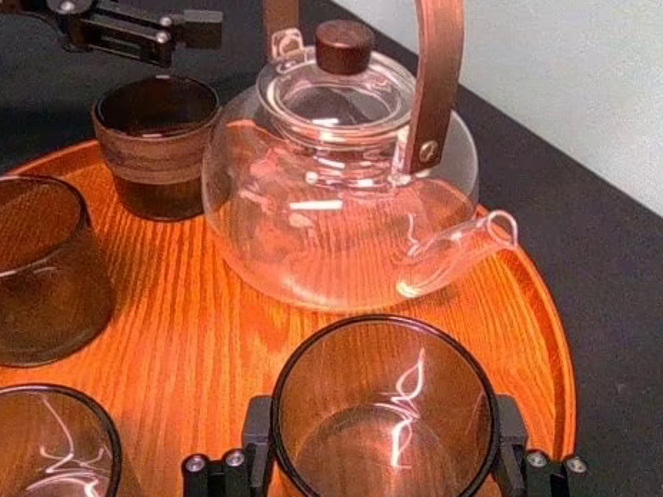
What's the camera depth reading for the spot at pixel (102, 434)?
18.3cm
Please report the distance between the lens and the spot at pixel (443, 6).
19.2cm
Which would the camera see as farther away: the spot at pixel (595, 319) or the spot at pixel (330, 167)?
The spot at pixel (595, 319)
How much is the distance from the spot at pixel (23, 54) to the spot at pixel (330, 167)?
38.9cm
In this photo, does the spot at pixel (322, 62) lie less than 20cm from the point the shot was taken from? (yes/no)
No
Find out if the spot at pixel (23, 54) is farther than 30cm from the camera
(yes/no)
Yes
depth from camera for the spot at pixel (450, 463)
19.0cm
